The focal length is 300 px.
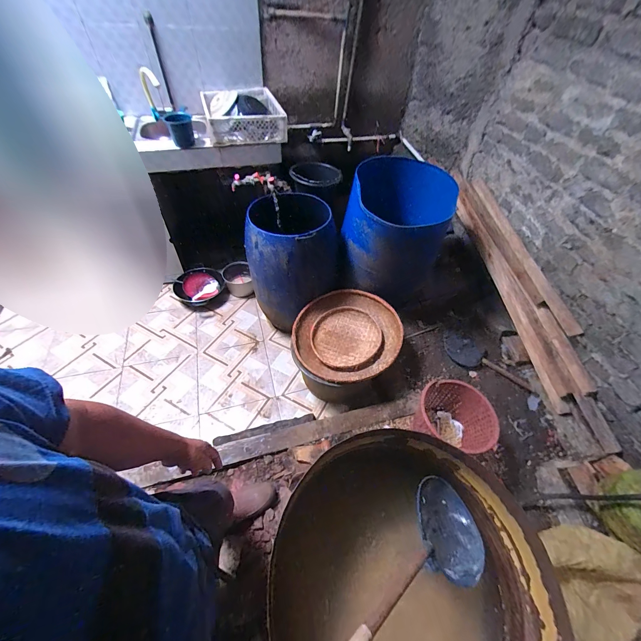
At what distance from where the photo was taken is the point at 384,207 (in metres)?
1.646

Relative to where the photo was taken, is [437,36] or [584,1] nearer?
[584,1]

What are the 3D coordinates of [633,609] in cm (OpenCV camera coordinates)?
(106.1, 97.9, 100.2)

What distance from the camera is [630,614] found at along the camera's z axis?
998mm

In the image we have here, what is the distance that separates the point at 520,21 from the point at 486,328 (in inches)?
59.18

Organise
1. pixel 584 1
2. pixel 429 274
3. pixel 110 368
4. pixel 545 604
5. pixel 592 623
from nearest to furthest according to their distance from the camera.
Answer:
pixel 545 604
pixel 592 623
pixel 584 1
pixel 110 368
pixel 429 274

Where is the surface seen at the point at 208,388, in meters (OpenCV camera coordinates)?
(-0.614, 0.376, 1.626)

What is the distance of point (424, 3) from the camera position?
66.30 inches

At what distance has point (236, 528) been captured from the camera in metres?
1.125

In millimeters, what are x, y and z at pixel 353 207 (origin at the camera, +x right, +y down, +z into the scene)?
(156, -535, 1396)

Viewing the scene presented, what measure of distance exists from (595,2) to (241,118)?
1.518 m

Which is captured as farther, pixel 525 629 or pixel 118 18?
pixel 118 18

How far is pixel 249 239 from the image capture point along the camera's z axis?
1426 millimetres

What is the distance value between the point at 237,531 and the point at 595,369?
1663 mm

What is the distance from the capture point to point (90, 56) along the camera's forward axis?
1.424 metres

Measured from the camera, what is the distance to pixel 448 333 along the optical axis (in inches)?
69.54

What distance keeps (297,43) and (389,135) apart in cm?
89.6

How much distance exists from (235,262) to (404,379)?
1381mm

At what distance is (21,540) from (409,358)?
1.634 m

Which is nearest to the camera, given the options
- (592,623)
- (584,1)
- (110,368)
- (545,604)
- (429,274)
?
(545,604)

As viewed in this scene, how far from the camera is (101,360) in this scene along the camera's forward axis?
1.658 metres

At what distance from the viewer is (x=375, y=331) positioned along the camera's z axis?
1.553 m

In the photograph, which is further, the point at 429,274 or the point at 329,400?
the point at 429,274
